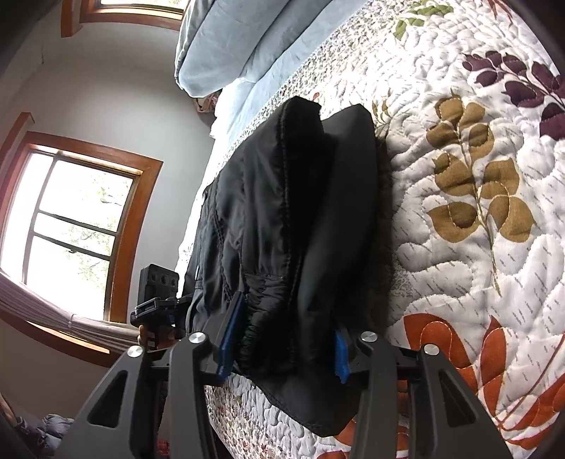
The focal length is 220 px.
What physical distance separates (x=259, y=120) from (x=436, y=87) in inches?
20.59

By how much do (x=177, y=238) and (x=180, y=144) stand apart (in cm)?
83.4

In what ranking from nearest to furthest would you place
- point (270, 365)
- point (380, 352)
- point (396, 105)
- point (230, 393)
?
point (380, 352) < point (270, 365) < point (396, 105) < point (230, 393)

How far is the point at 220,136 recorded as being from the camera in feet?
3.172

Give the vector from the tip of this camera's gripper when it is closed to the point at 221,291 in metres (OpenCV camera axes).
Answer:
(-0.045, 0.001, 0.024)

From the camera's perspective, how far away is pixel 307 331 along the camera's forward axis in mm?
92

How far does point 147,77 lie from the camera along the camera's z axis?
1.437 metres

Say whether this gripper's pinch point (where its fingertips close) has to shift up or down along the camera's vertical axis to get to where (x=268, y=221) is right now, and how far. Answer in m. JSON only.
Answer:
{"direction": "up", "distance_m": 0.046}

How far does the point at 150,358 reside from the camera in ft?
0.218

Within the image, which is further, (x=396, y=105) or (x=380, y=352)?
(x=396, y=105)

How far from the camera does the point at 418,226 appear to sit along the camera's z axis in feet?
0.331

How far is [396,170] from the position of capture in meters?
0.122

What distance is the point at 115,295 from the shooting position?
3.945 ft

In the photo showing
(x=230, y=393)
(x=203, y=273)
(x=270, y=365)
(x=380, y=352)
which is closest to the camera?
(x=380, y=352)

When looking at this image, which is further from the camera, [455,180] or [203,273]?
[203,273]

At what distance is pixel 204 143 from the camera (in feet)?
5.711

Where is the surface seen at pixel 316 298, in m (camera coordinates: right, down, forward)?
(0.016, 0.026, 0.094)

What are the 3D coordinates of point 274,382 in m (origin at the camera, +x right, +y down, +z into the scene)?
(-0.004, 0.086, 0.111)

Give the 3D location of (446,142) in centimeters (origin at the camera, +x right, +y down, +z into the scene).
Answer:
(9.4, -5.6, 8.8)

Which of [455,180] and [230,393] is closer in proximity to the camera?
[455,180]

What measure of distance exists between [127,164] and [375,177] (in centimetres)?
190.0

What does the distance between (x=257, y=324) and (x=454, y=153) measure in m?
0.140

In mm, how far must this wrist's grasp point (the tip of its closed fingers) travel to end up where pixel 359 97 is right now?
205

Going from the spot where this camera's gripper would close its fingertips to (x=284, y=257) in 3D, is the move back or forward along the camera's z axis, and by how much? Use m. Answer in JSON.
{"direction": "back", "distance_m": 0.028}

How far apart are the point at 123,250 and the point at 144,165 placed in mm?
705

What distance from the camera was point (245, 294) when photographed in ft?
0.380

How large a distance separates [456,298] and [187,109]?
228.7 cm
